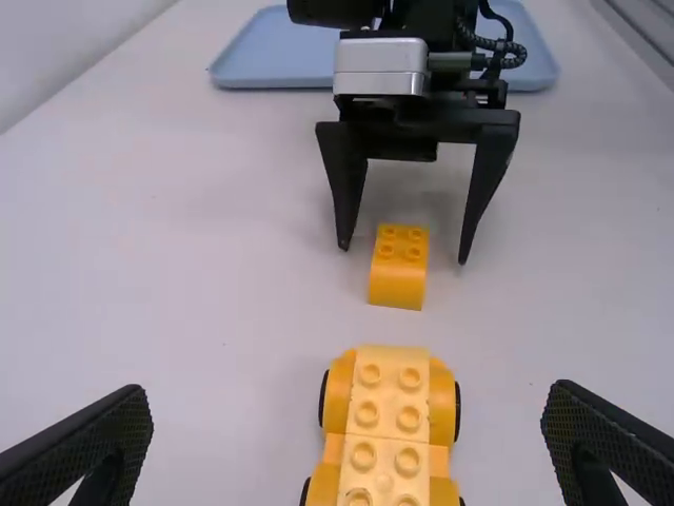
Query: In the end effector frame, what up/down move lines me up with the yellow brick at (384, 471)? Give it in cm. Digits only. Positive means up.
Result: -6.1
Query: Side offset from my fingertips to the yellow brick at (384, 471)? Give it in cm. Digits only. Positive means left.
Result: -1.3
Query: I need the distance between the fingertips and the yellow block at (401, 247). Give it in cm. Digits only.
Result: 16.0
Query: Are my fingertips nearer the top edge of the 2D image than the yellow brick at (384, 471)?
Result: yes
